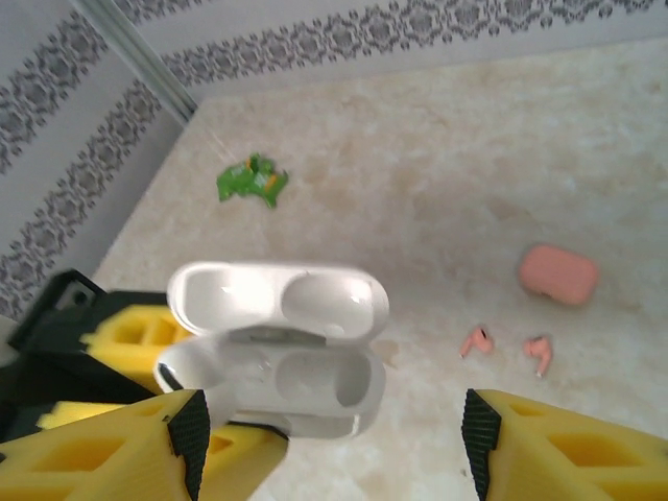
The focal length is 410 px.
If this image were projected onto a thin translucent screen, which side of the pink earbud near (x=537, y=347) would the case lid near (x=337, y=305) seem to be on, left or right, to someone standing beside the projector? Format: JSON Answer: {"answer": "left"}
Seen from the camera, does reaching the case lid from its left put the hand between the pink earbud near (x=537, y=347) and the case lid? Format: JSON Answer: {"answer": "no"}
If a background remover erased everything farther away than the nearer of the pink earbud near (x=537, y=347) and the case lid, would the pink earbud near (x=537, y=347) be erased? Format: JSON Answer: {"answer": "yes"}
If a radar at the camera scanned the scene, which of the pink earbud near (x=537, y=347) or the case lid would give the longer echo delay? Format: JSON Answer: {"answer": "the pink earbud"}
